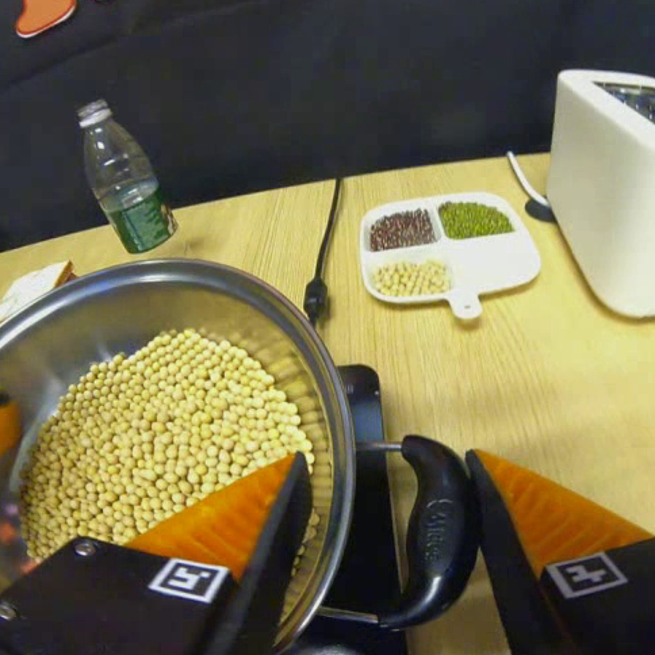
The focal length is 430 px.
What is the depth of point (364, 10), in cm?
45.4
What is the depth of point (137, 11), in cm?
39.8
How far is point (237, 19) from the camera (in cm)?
44.2
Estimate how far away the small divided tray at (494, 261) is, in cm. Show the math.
True size ≈ 15.8 cm
Edge pixels: (360, 256), (539, 256)
Size in pixels = 539 − 360 = 179 px
Distance from the camera = focal length × true size ÷ size in pixels = 430 × 15.8 ÷ 179 = 38.0 cm
